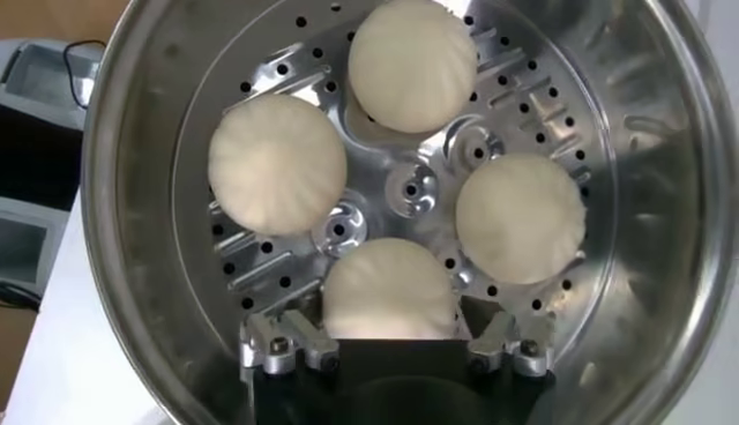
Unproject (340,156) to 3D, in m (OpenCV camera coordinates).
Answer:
(-0.018, -0.031, 0.203)

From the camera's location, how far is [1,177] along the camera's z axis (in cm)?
71.0

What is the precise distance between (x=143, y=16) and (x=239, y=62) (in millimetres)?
73

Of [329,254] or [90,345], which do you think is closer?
[329,254]

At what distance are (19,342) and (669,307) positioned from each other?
1.332 m

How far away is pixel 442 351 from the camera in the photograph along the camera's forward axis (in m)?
0.155

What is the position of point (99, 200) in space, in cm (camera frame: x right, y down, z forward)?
(-11.3, -0.6, 15.4)

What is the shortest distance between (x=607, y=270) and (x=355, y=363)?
0.184 metres

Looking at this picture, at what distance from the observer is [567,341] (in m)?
0.238

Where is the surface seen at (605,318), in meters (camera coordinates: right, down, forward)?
(0.142, 0.064, 0.230)

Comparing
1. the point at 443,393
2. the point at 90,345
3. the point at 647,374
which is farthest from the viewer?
the point at 90,345

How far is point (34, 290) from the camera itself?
799mm

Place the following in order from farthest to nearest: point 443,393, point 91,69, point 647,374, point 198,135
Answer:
point 91,69 > point 198,135 > point 647,374 > point 443,393

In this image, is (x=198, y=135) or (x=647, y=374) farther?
(x=198, y=135)

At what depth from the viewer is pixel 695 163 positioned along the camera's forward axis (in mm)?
190

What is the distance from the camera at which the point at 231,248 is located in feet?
0.730

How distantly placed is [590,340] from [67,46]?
1140 millimetres

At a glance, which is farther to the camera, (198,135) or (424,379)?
(198,135)

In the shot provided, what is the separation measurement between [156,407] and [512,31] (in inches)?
16.75

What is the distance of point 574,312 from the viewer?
0.240 m

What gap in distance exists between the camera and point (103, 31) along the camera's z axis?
107.8cm

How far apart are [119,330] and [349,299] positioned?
11.3 cm

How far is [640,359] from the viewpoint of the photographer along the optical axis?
7.45 inches
